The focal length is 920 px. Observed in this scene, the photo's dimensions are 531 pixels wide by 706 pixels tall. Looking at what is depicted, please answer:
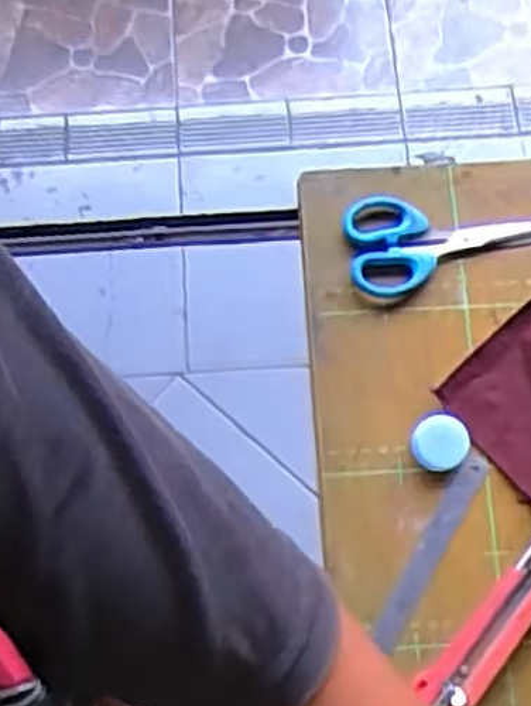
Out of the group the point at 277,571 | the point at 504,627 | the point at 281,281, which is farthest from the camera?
the point at 281,281

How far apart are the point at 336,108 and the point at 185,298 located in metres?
0.434

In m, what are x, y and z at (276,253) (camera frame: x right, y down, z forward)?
(0.017, -0.164, 1.526)

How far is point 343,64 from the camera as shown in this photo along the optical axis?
1648 mm

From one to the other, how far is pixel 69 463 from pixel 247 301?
4.236 ft

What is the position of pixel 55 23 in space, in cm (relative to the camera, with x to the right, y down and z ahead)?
(-38.3, -60.2, 166.9)

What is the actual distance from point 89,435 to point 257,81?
146.0cm

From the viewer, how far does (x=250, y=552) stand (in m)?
0.294

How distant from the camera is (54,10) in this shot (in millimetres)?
1673

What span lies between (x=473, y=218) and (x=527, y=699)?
298 millimetres

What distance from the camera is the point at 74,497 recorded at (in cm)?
25.3

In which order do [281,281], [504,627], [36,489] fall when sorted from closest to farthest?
1. [36,489]
2. [504,627]
3. [281,281]

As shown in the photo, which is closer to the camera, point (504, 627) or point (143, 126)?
point (504, 627)

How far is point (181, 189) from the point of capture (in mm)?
1562

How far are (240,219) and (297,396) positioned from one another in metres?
0.313

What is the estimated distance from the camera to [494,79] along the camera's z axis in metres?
1.611

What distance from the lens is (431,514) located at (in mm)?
548

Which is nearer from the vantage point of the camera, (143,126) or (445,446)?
(445,446)

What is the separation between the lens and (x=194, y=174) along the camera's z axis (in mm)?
1574

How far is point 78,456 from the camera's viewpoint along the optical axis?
254mm

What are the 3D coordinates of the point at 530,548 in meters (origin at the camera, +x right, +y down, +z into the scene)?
(0.152, 0.113, 0.535)

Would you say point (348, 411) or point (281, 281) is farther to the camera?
point (281, 281)

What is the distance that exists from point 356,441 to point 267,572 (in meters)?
0.265
